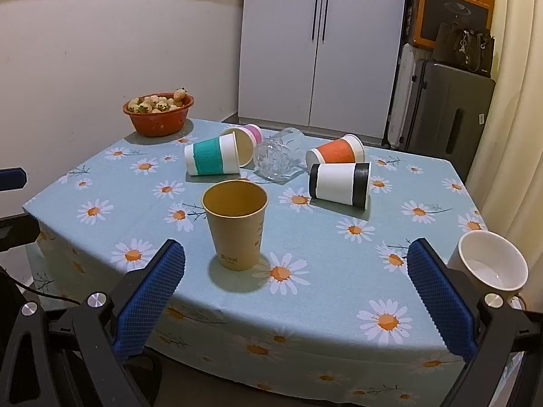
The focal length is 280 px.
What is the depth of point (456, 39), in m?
1.028
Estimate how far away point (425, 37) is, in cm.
121.0
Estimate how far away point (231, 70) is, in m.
1.749
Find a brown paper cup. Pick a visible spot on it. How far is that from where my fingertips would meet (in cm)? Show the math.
Where the fingertips would meet: at (296, 242), depth ≈ 12.9 cm
Brown paper cup: at (235, 205), depth ≈ 31.2 cm
Forward = object depth − fingertip depth = 31.2 − 12.9 = 18.3 cm
Right of the fingertips ≈ -6.8 cm
Down from the fingertips ≈ 0.9 cm
Straight-line distance = √(forward² + right² + down²) = √(18.3² + (-6.8)² + 0.9²) = 19.5 cm
